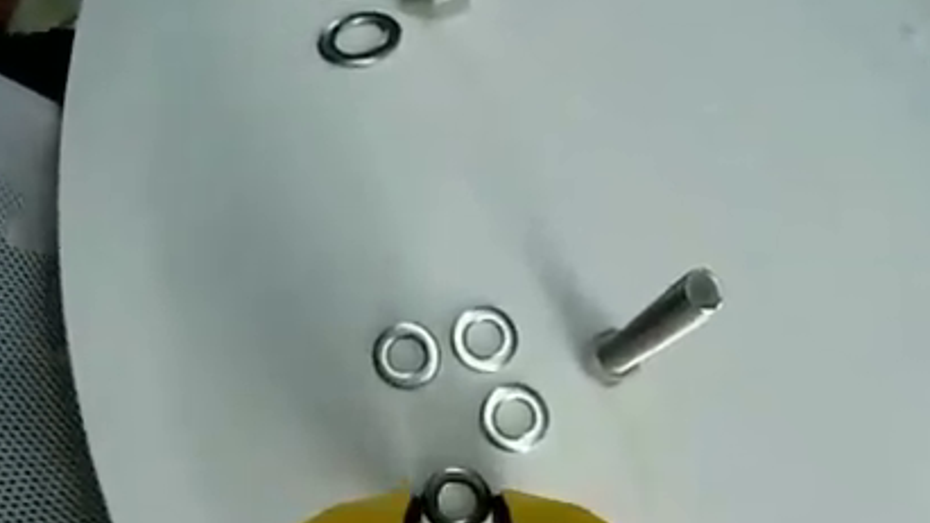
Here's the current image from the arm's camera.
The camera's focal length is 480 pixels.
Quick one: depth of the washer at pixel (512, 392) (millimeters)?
In camera coordinates, the washer at pixel (512, 392) has a depth of 132 mm.

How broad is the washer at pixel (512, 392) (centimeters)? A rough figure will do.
The washer at pixel (512, 392) measures 2 cm across.

